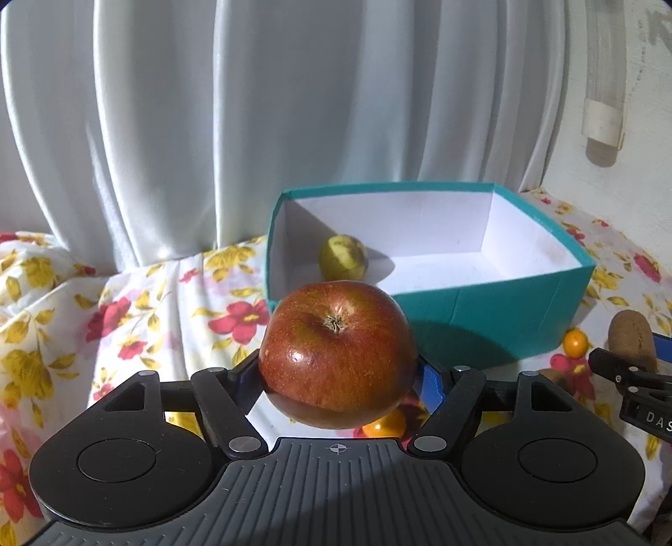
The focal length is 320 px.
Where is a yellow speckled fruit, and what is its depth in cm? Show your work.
Location: (344, 260)
Endpoints: (319, 258), (366, 257)
Apparent size = sqrt((366 - 319)^2 + (258 - 257)^2) = 47 px
Actual size ≈ 5.4 cm
Distance from the camera = focal length * actual size / apparent size = 320 * 5.4 / 47 = 36.8 cm
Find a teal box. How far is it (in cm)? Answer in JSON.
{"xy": [505, 289], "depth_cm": 20.0}
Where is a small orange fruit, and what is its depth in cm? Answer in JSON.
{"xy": [575, 342], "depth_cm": 24.5}
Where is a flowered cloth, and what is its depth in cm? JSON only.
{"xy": [75, 332], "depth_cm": 29.4}
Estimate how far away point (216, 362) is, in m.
0.280
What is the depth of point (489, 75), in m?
0.417
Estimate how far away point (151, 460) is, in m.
0.049
